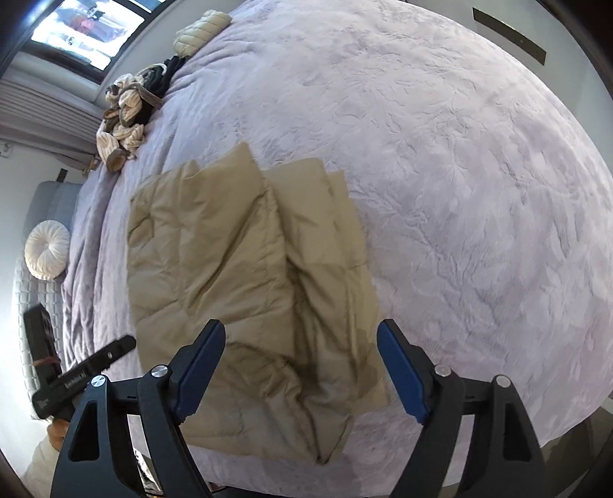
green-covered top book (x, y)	Green-covered top book not visible
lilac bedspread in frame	1
